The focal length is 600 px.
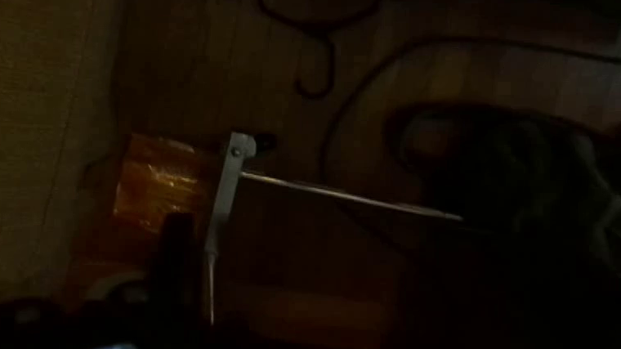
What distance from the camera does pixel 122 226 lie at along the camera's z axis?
89.0cm

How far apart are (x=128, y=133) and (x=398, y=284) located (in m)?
0.490

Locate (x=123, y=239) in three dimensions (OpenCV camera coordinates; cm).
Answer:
(-28.8, 10.0, 90.0)

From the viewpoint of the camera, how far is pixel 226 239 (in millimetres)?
932

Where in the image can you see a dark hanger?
[315, 26]

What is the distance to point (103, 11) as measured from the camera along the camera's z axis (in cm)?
44.9

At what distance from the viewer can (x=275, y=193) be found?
0.925 m

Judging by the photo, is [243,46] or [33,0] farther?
[243,46]

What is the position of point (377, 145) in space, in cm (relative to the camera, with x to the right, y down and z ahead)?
(10.2, -4.4, 94.3)

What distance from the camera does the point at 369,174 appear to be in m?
0.947

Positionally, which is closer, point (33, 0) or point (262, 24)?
point (33, 0)

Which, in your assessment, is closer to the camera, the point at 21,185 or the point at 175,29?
the point at 21,185

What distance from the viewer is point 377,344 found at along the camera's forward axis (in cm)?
101.1

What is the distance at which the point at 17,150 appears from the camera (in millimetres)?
422

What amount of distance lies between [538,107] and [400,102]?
22.0 centimetres

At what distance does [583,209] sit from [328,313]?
0.409 metres

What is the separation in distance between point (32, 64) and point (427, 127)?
0.660 metres

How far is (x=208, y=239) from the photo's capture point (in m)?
0.806
